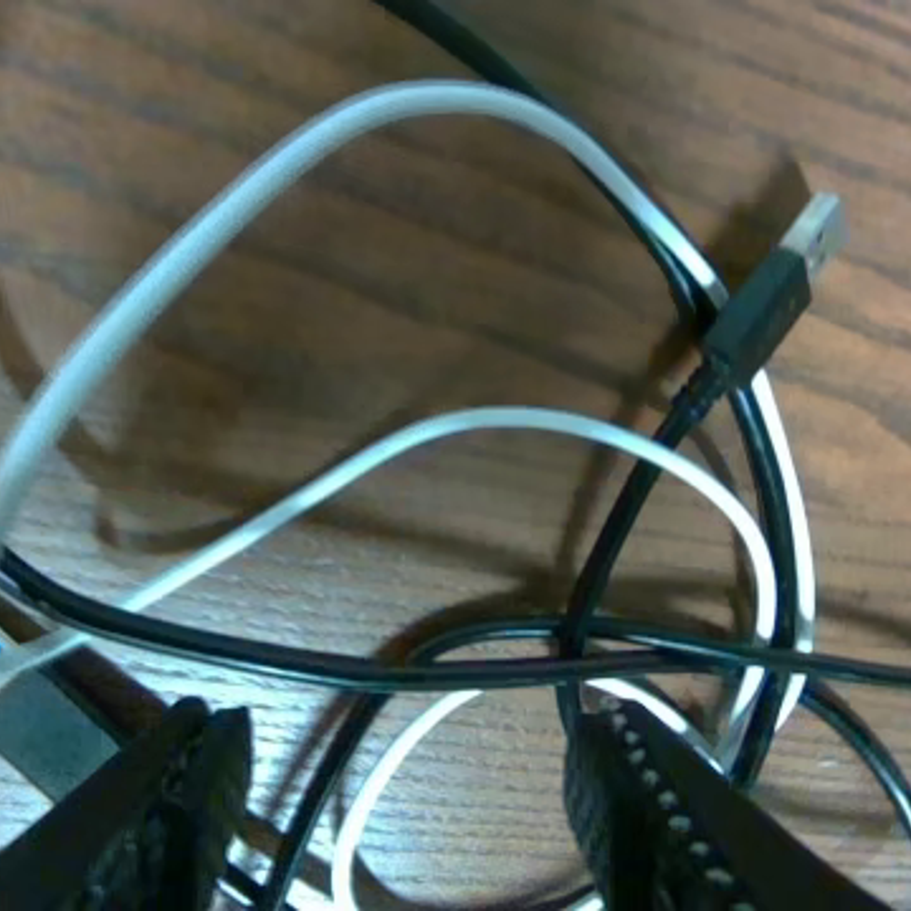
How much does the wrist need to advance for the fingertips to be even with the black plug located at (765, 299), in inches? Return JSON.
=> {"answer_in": 2.6}
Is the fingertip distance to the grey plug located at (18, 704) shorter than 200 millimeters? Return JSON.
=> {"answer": true}
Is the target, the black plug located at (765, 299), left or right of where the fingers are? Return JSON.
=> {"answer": "right"}
